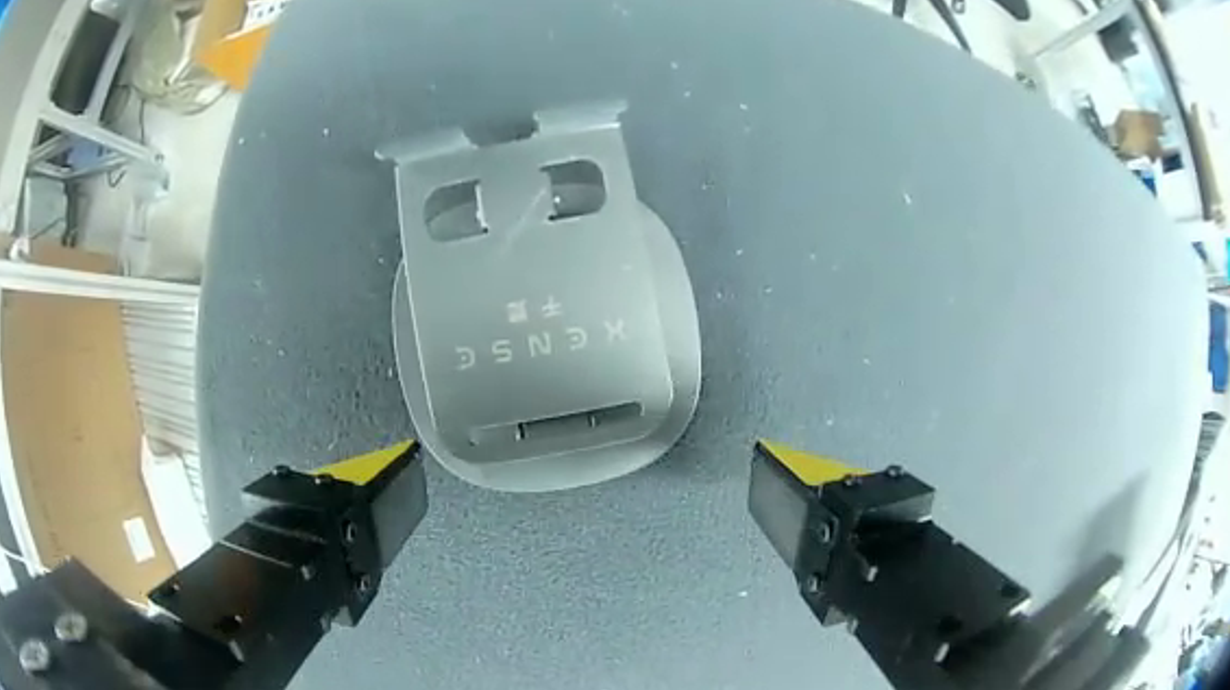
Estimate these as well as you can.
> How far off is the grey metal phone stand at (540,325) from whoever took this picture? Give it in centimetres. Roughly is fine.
That's 11 centimetres.
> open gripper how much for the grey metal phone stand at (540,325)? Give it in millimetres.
Around 87 millimetres across.
